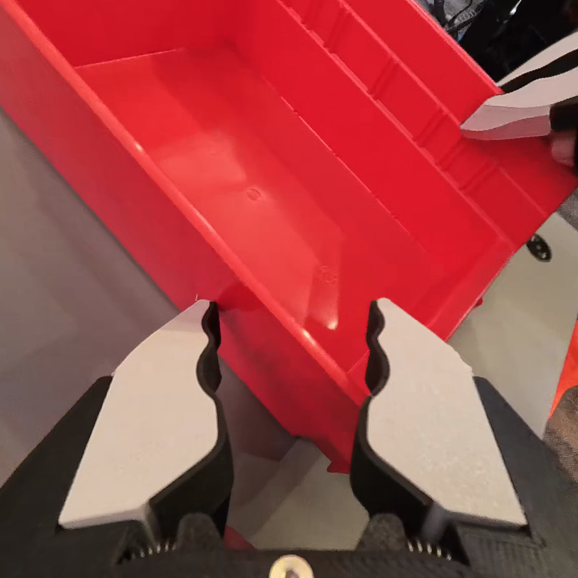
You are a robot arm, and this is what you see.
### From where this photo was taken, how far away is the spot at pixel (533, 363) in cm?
27.8 cm.

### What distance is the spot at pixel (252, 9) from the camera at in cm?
29.8 cm.

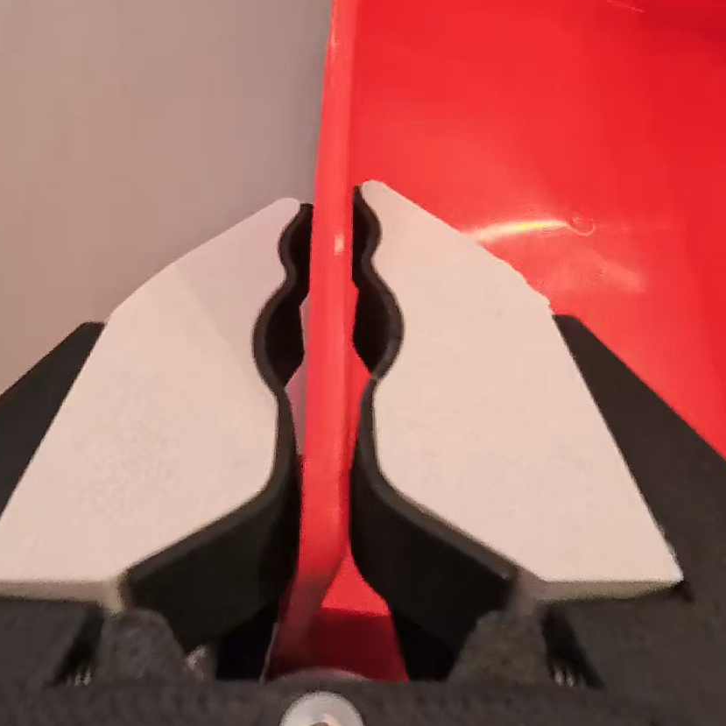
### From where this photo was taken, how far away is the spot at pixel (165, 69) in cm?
29.1 cm.

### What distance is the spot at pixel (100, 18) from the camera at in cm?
29.3 cm.

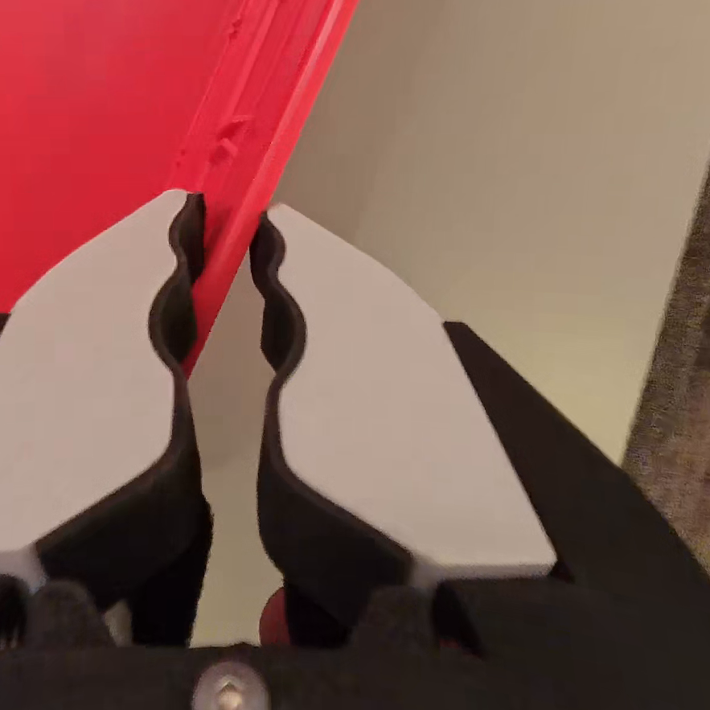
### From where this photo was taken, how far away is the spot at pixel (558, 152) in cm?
25.1 cm.

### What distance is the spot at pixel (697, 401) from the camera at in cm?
119.4 cm.

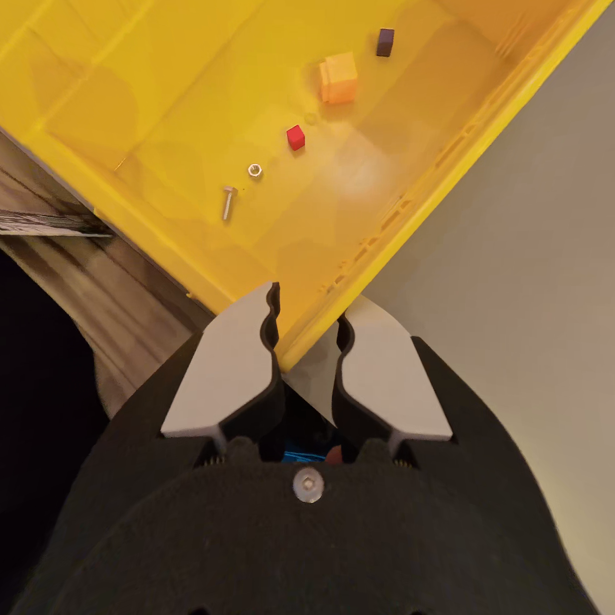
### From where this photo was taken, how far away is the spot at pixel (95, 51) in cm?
15.1 cm.

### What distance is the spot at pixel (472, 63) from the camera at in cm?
19.5 cm.

